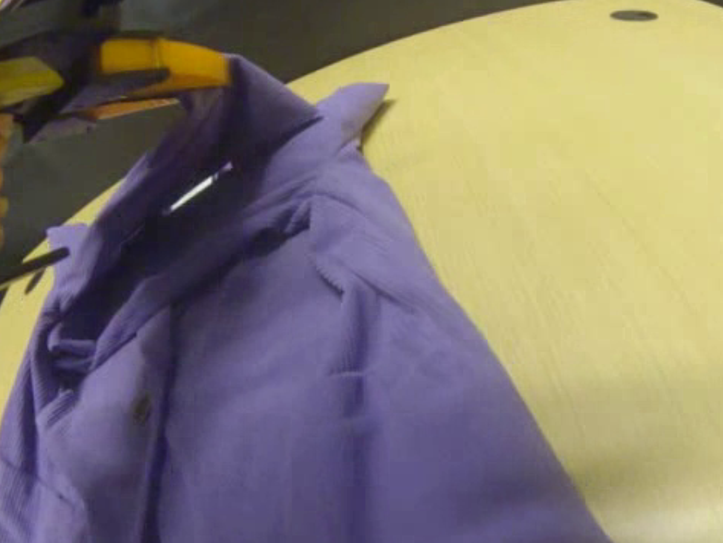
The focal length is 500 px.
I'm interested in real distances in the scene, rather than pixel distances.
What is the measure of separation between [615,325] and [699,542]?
0.104 metres

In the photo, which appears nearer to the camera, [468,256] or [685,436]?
[685,436]

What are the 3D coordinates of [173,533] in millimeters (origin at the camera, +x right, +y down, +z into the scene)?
(-105, 137, 202)

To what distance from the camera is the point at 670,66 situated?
1.060 feet

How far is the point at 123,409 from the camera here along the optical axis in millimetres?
272

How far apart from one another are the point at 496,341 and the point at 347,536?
0.357 feet

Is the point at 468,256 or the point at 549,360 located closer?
the point at 549,360

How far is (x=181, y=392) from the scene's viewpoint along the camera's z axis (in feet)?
0.860

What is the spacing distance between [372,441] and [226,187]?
254 mm

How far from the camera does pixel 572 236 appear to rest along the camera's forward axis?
0.224m

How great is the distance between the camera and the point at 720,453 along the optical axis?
0.122m

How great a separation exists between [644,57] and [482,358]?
14.48 inches

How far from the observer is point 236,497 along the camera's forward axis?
0.197 meters

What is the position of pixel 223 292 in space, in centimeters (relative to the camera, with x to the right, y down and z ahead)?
(-8.9, 1.1, 30.6)

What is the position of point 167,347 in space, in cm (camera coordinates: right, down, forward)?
(-12.4, 4.6, 28.9)

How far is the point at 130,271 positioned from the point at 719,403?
389 millimetres

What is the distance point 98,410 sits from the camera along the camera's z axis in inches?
11.38

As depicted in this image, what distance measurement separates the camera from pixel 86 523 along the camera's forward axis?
0.736 feet

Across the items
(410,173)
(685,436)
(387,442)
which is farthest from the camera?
(410,173)

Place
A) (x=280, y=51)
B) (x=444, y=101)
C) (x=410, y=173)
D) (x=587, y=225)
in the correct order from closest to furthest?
(x=587, y=225) < (x=410, y=173) < (x=444, y=101) < (x=280, y=51)

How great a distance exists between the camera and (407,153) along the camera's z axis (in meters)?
0.347

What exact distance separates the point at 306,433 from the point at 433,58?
471 millimetres

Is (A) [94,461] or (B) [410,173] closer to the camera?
(A) [94,461]
